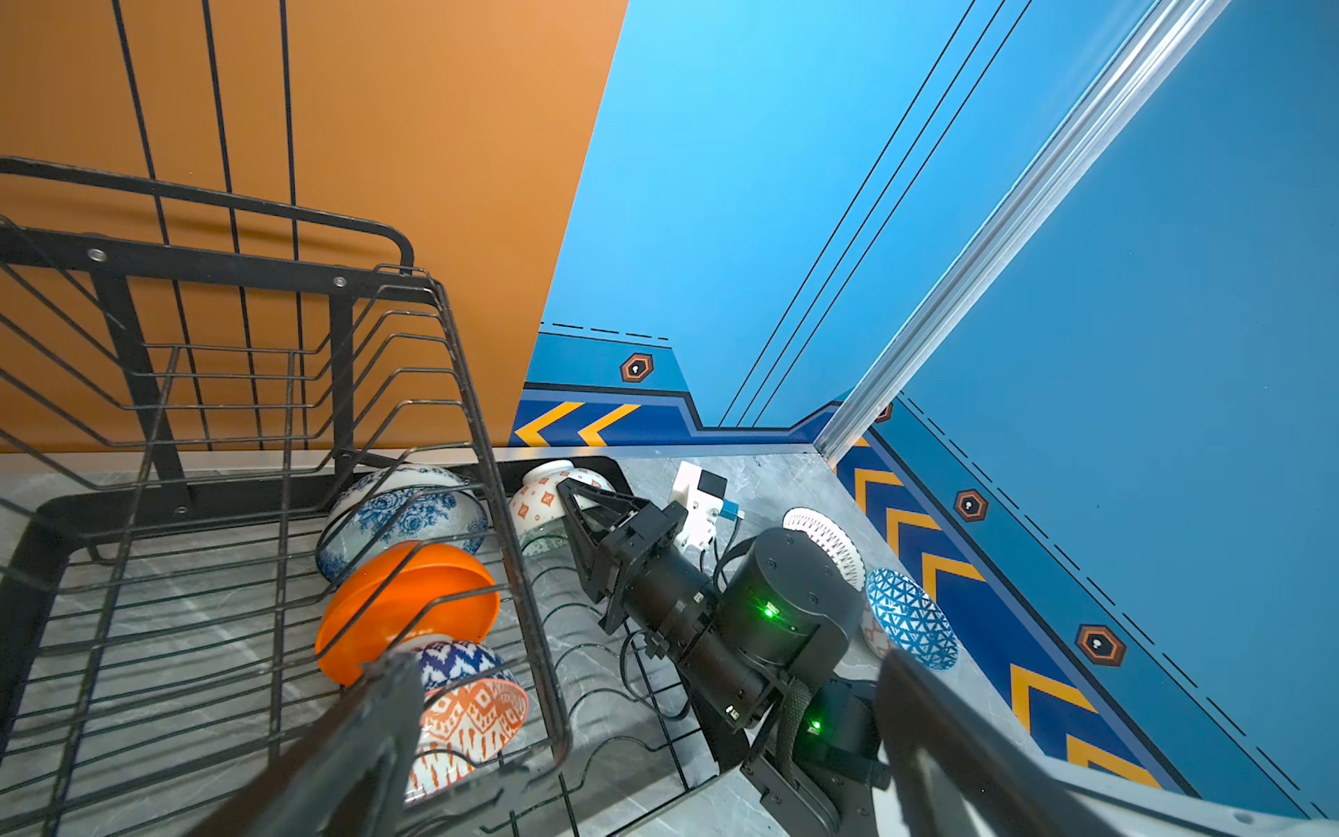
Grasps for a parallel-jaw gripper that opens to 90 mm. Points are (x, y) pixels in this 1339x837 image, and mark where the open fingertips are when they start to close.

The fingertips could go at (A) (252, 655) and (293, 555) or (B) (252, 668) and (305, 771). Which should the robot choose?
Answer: B

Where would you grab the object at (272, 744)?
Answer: [[236, 724], [318, 711]]

